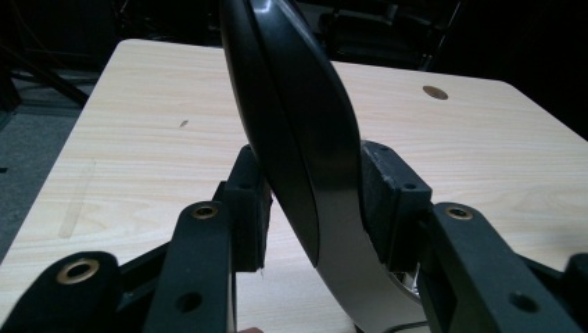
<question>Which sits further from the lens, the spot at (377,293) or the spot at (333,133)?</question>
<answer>The spot at (377,293), by depth.</answer>
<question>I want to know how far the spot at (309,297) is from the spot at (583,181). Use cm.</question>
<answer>Just about 47.6cm.</answer>
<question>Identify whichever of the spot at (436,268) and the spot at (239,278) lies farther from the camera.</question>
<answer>The farther one is the spot at (239,278).</answer>
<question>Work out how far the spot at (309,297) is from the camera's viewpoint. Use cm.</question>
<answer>It's 24.0cm away.</answer>
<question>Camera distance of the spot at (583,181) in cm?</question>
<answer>Approximately 44.7cm.</answer>
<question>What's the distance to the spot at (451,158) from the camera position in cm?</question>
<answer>Around 41.9cm.</answer>
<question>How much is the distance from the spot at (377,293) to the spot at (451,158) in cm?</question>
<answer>Around 36.3cm.</answer>
